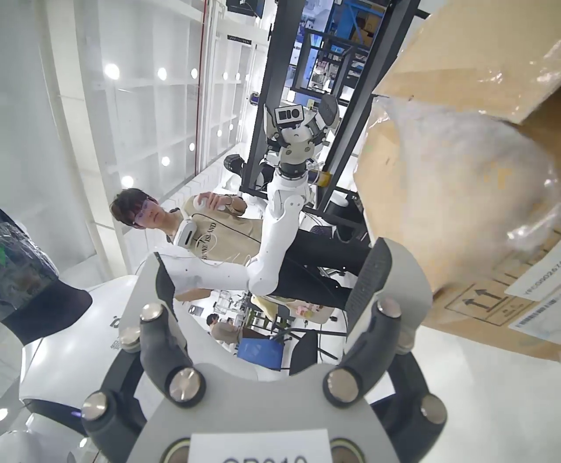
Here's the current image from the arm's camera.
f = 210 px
> From where this photo was taken, how far away is the box located at (459, 57), in meters? Roughly is fine.
0.15 meters
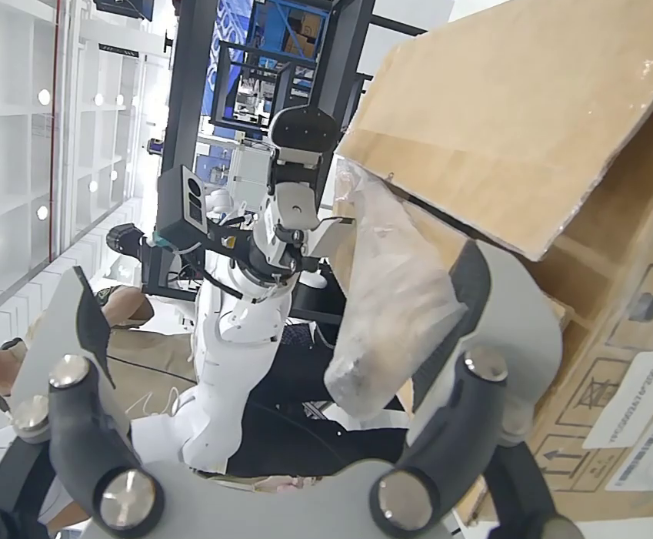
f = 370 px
> From where this photo was taken, how far away is the box located at (573, 145), in meters? Roughly is fine.
0.13 meters
